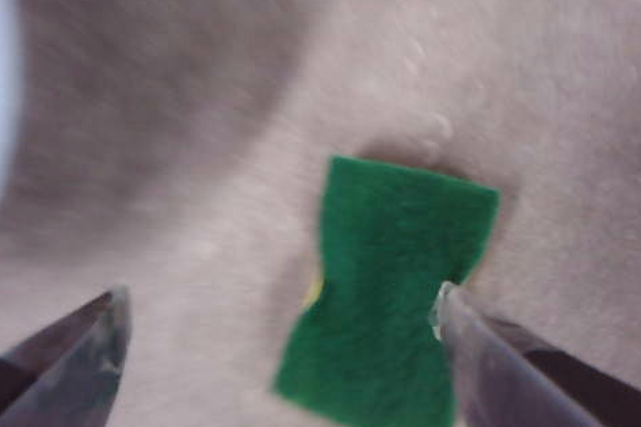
Query: Am I to the right of the sponge at pixel (x=388, y=297), meaning I should slide left?
Result: no
Query: Compute the distance along the gripper's forward axis from the finger tips to the sponge at pixel (x=388, y=297). Measure in centimeters.
Result: 8.6
